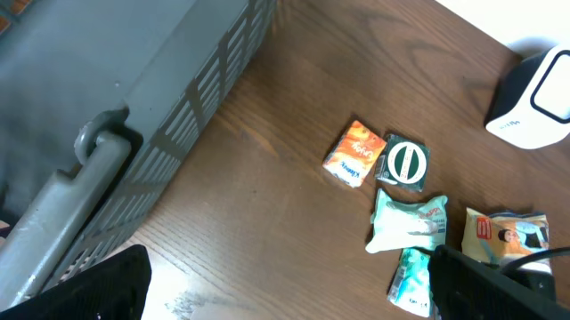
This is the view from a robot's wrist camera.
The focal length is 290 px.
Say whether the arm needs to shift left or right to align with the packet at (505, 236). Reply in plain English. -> The lateral correction needed for the packet at (505, 236) is to the right.
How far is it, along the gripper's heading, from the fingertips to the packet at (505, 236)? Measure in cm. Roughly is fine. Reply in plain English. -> Projected onto the approach axis, the distance from the fingertips to the packet at (505, 236) comes to 22 centimeters.
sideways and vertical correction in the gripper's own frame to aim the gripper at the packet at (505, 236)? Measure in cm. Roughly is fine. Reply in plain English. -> In the end effector's frame, pointing the fingers straight at the packet at (505, 236) calls for a shift of 28 centimeters to the right and 18 centimeters down.
